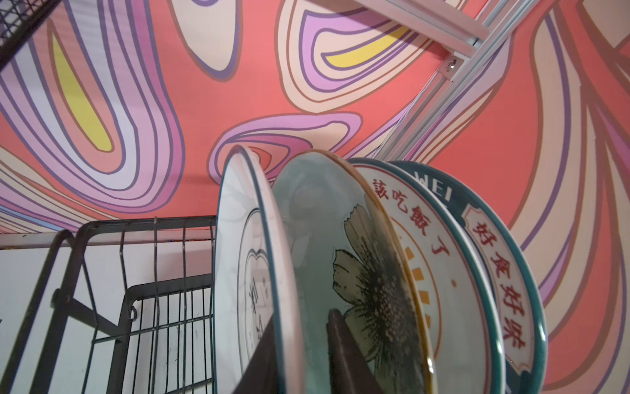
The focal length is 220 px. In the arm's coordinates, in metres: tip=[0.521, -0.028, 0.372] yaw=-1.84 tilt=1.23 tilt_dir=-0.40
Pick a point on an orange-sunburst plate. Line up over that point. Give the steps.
Orange-sunburst plate: at (426, 255)
Where the gripper would land: (316, 324)
Gap right in the picture ≈ 0.072 m
Gap up in the picture ≈ 0.042 m
Picture right, in the arm's axes = (cos(yaw), sin(yaw)) = (cos(-1.84), sin(-1.84)) = (-0.266, -0.964)
Picture up, in the arm's axes = (-sin(yaw), cos(yaw)) = (0.964, -0.266)
Move = gap right * picture right + gap up * picture up = 0.072 * (-0.266, -0.964) + 0.042 * (0.964, -0.266) = (0.021, -0.081) m
Goal = tip + move = (0.521, -0.028) + (0.021, -0.081) = (0.542, -0.109) m
Distance to move = sqrt(0.021^2 + (-0.081)^2) = 0.084 m
Already lined up (within 0.02 m)? 0.084 >= 0.02, so no
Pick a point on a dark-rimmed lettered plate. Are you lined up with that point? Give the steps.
Dark-rimmed lettered plate: at (505, 273)
Where the gripper would land: (316, 324)
Gap right in the picture ≈ 0.110 m
Gap up in the picture ≈ 0.031 m
Picture right, in the arm's axes = (cos(yaw), sin(yaw)) = (cos(-1.84), sin(-1.84)) = (-0.266, -0.964)
Picture up, in the arm's axes = (-sin(yaw), cos(yaw)) = (0.964, -0.266)
Move = gap right * picture right + gap up * picture up = 0.110 * (-0.266, -0.964) + 0.031 * (0.964, -0.266) = (0.001, -0.114) m
Goal = tip + move = (0.521, -0.028) + (0.001, -0.114) = (0.522, -0.142) m
Distance to move = sqrt(0.001^2 + (-0.114)^2) = 0.114 m
Lined up (within 0.02 m)? 0.114 >= 0.02, so no
